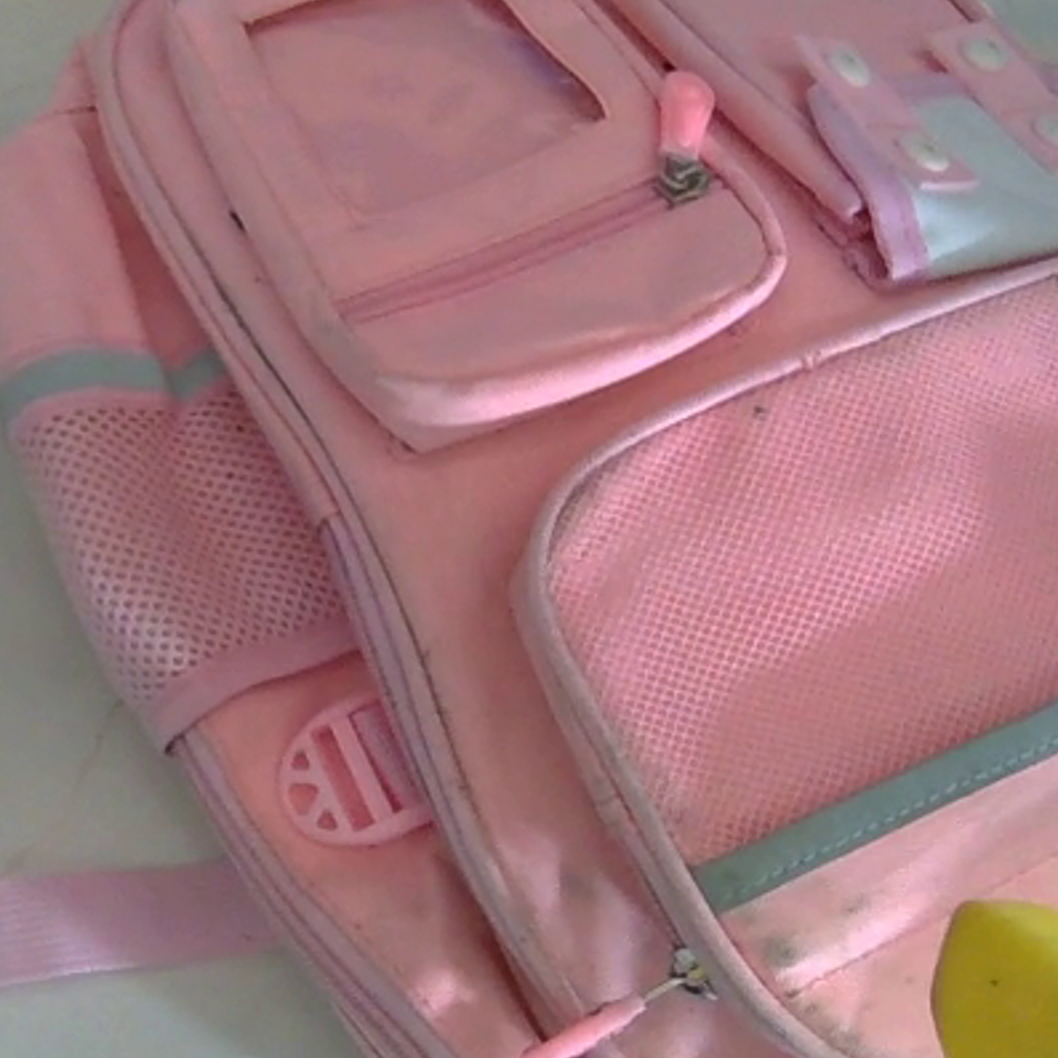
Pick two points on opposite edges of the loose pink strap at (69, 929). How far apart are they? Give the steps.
Actual size ≈ 2.5 cm
Opposite edges: (63, 876), (76, 976)
Size in the image = √((76 - 63)² + (976 - 876)²) = 101 px
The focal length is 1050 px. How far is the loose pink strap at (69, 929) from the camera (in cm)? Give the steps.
Distance from the camera = focal length · actual size / size in the image = 1050 · 2.5 / 101 = 26.0 cm
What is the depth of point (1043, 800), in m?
0.21
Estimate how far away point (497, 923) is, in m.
0.22
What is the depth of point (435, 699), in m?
0.22
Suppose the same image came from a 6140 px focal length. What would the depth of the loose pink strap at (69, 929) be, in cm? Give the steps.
Distance from the camera = focal length · actual size / size in the image = 6140 · 2.5 / 101 = 152.0 cm
